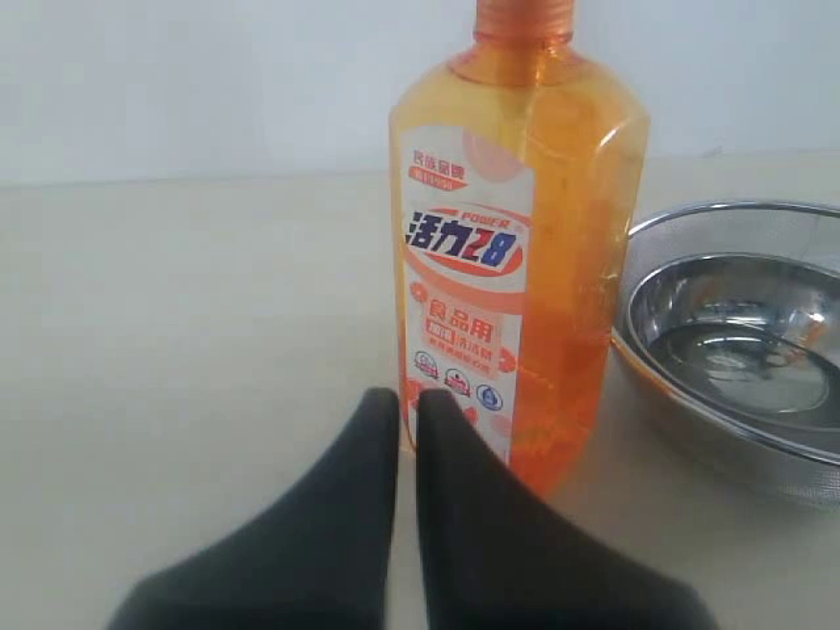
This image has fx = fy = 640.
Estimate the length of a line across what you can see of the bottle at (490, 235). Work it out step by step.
Real span ≈ 10.0 cm
Edge pixels: (392, 217), (622, 260)
Span in pixels = √((622 − 392)² + (260 − 217)²) = 234 px
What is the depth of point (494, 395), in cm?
28.5
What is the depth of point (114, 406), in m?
0.388
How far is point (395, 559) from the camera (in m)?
0.295
